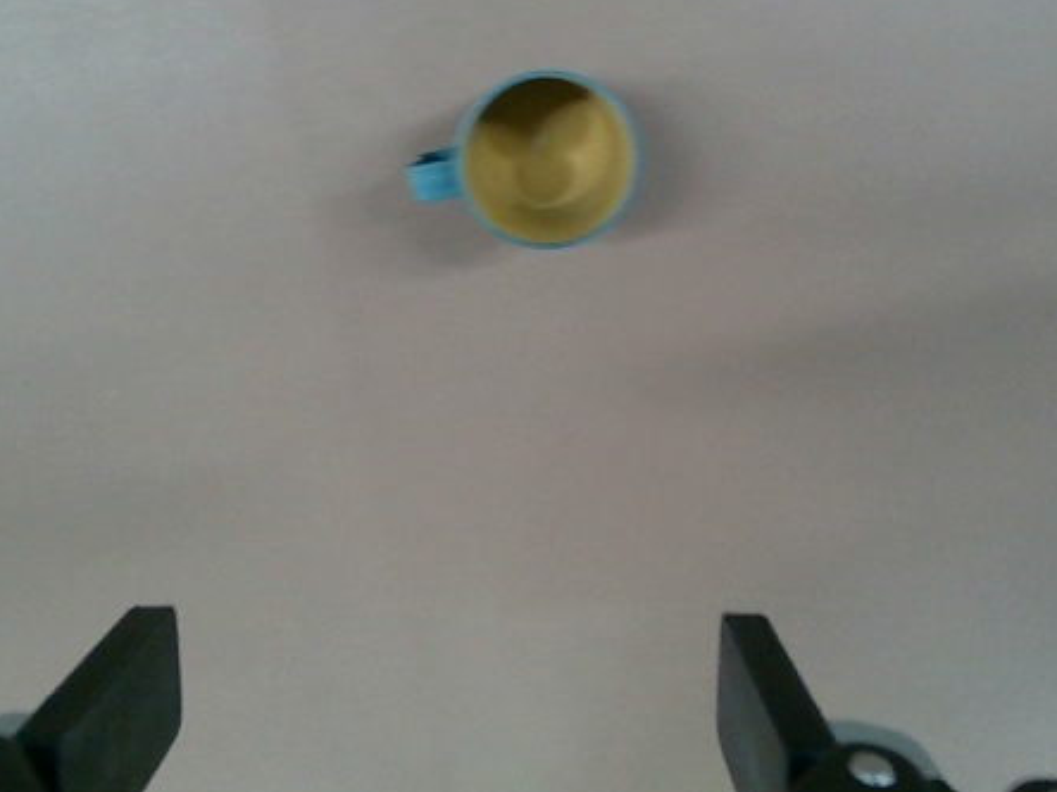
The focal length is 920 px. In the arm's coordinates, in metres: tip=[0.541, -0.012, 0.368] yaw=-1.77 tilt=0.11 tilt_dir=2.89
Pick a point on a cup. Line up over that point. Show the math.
Cup: pixel (541, 158)
Going straight down, the gripper lands at: (495, 259)
Offset right in the picture ≈ 0.026 m
Offset up in the picture ≈ 0.057 m
Picture right, in the arm's axes = (cos(yaw), sin(yaw)) = (cos(-1.77), sin(-1.77)) = (-0.198, -0.980)
Picture up, in the arm's axes = (-sin(yaw), cos(yaw)) = (0.980, -0.198)
Move = offset right · picture right + offset up · picture up = 0.026 · (-0.198, -0.980) + 0.057 · (0.980, -0.198) = (0.051, -0.037) m
New position = tip + move = (0.541, -0.012) + (0.051, -0.037) = (0.592, -0.049) m
Distance to move = √(0.051² + (-0.037)²) = 0.063 m
Lined up already (within 0.02 m)? 0.063 ≥ 0.02, so no
